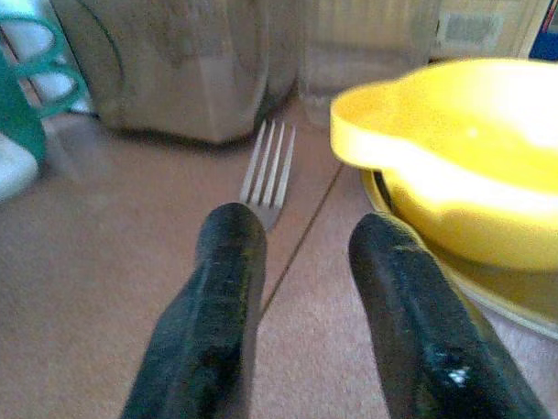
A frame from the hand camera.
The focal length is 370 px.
Prompt: Tell me the distance from the camera to the point at (424,265). (Unit: inches) Tell me briefly.
Response: I'd say 2.8 in.

Prompt: Tell me the distance from the camera to the point at (381,237). (Unit: inches) Tell me briefly.
Response: I'd say 3.3 in.

Prompt: Tell me the distance from the camera to the point at (99,410). (Unit: inches) Tell me briefly.
Response: I'd say 5.0 in.

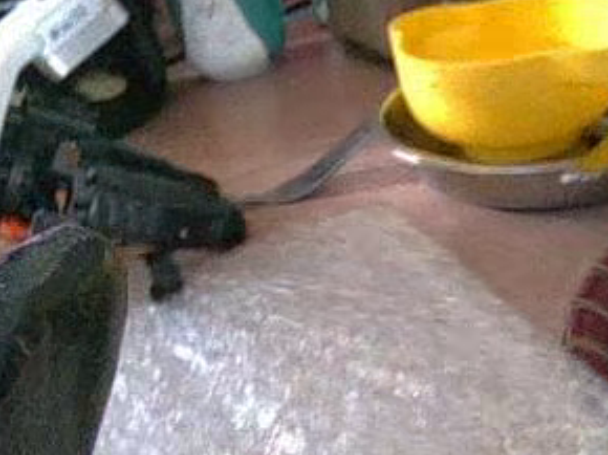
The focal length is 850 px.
Prompt: Tell me the distance from the camera to the point at (170,208). (Unit: inches) Tell me briefly.
Response: I'd say 13.9 in.

Prompt: Tell me the distance from the camera to the point at (269,256). (Unit: inches) Tell me briefly.
Response: I'd say 13.4 in.

Prompt: Tell me the distance from the camera to the point at (344,219). (Unit: inches) Tell me briefly.
Response: I'd say 13.7 in.

